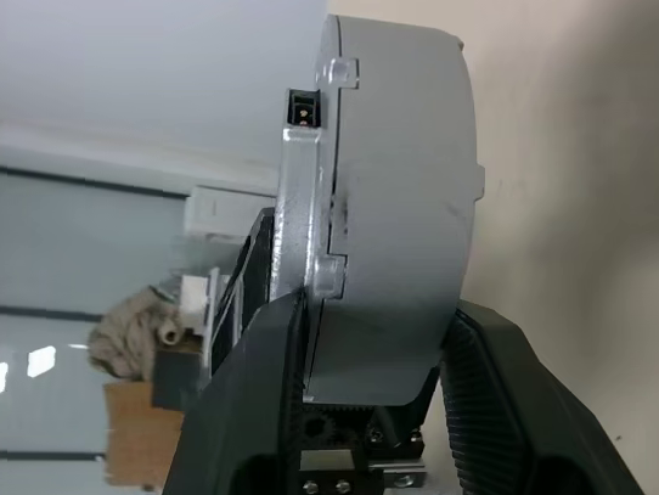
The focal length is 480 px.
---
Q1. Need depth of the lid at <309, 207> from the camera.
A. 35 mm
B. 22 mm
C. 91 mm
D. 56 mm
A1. C.

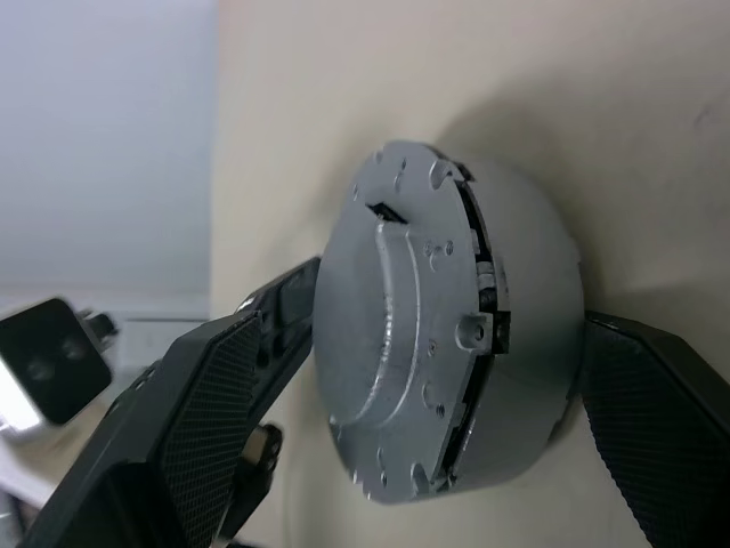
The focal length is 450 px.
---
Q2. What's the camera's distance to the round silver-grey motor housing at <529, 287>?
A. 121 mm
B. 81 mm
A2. B.

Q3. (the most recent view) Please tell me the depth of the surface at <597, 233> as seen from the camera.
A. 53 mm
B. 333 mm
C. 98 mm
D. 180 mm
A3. C.

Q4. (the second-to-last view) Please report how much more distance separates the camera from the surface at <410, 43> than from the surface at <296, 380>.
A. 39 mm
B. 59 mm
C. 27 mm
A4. C.

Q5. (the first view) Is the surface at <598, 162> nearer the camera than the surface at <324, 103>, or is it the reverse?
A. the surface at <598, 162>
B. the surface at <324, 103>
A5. B.

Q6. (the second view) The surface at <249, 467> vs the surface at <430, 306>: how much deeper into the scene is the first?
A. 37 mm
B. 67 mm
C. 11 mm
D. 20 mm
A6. B.

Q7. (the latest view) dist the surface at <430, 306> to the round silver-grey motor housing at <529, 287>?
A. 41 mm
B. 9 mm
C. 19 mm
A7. C.

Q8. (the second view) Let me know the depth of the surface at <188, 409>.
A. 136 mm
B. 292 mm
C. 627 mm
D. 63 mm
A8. D.

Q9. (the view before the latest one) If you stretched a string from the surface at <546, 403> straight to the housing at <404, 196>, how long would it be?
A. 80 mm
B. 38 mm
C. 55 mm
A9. B.

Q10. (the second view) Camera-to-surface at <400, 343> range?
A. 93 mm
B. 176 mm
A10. A.

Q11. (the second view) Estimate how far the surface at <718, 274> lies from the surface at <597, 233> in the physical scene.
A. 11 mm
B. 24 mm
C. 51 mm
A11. B.

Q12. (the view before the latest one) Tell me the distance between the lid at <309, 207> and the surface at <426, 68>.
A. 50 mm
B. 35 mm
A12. B.

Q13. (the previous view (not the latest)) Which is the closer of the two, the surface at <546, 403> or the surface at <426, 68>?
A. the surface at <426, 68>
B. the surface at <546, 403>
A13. B.

